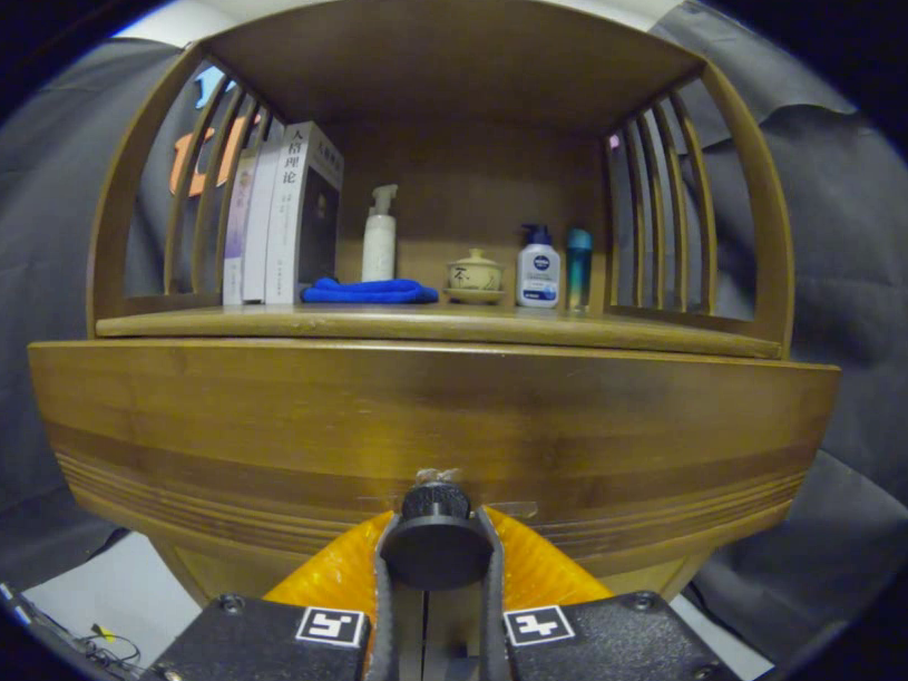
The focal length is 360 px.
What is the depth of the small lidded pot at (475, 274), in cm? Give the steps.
Physical size ≈ 6.8 cm
Edge pixels: (447, 275), (502, 277)
Apparent size = sqrt((502 - 447)^2 + (277 - 275)^2) = 55 px
Depth = focal length * physical size / apparent size = 360 * 6.8 / 55 = 44.5 cm
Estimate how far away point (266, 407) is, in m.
0.150
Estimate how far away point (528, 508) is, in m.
0.168
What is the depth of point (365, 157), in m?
0.445
